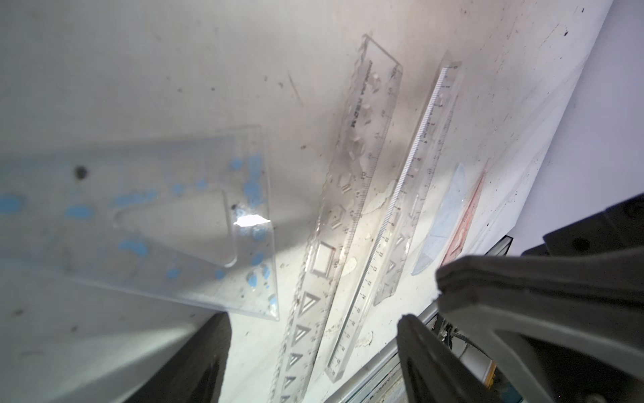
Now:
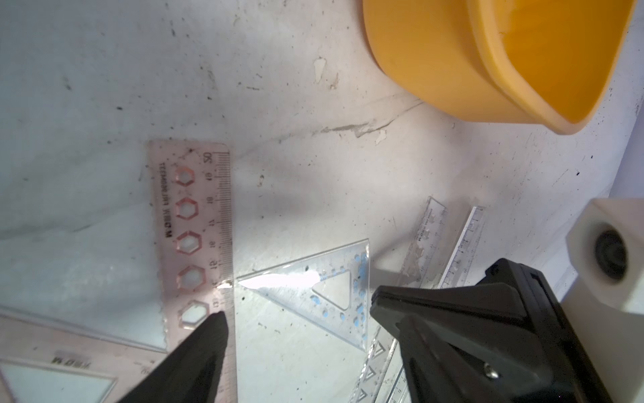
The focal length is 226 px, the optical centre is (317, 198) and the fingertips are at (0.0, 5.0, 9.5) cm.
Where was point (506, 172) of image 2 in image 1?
[492, 11]
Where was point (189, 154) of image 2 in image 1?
out of view
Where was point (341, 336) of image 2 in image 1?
[227, 303]
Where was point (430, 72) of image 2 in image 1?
out of view
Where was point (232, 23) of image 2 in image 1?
out of view
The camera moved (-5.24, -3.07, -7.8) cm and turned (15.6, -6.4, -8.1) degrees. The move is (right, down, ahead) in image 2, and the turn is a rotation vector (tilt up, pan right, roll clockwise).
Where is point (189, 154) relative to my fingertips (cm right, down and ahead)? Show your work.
Match in image 1: out of view, so can't triangulate
Estimated depth ≈ 9.6 cm
Right of the camera = (x − centre x) × depth / focal length = (189 − 317) × 9.6 / 226 = -5.4 cm
Down from the camera = (y − centre y) × depth / focal length = (154 − 198) × 9.6 / 226 = -1.9 cm
From the fingertips = (right, down, depth) − fingertips = (-5.4, -1.9, 9.6) − (0.0, 5.0, 9.5) = (-5.4, -6.9, 0.1) cm
Is that point where the fingertips would close? no
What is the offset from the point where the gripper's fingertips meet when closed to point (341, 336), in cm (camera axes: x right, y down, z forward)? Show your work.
Match in image 1: (227, 303)
Lens distortion: small
Without the rotation = (227, 303) rotated by (-15.6, 6.4, 8.1) degrees = (222, 368)
Shift in x = 222 − 341 = -119 px
Pixels from centre = 222 − 317 = -95 px
Depth = (focal length × move right − pixels from centre × move ahead) / shift = (226 × (-5.24) − (-95) × (-7.8)) / (-119) = (-1184.24 − 741) / (-119) = -1925.24 / (-119) = 16.2 cm
Right of the camera ≈ 1.8 cm
Down from the camera ≈ 9.3 cm
From the fingertips = (right, down, depth) − fingertips = (1.8, 9.3, 16.2) − (0.0, 5.0, 9.5) = (1.8, 4.3, 6.7) cm
Is that point where the fingertips would close? no
